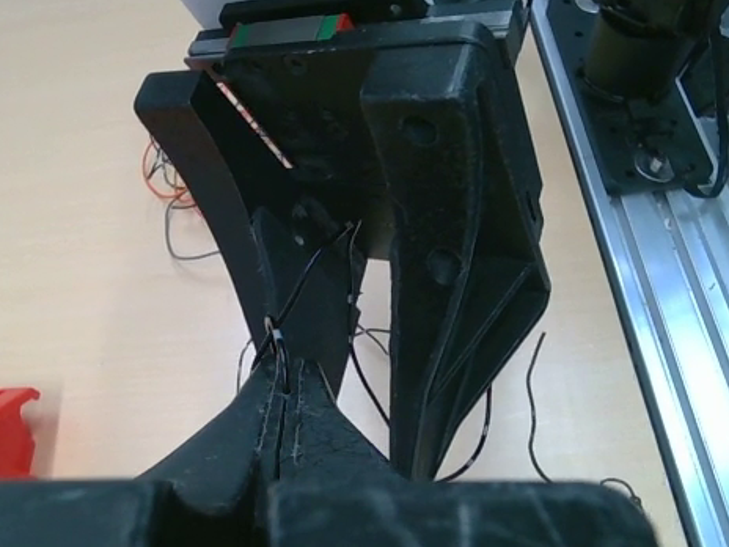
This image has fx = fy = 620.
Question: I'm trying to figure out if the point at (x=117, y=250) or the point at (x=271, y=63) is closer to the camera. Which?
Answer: point at (x=271, y=63)

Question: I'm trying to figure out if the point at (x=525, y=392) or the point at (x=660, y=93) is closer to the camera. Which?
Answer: point at (x=525, y=392)

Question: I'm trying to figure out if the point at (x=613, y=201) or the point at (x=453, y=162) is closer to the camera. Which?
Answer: point at (x=453, y=162)

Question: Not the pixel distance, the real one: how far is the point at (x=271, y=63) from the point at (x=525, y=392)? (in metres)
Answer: 0.287

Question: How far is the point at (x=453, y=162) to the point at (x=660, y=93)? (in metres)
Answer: 0.397

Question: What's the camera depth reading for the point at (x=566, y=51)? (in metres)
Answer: 0.493

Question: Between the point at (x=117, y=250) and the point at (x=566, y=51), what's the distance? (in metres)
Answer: 0.373

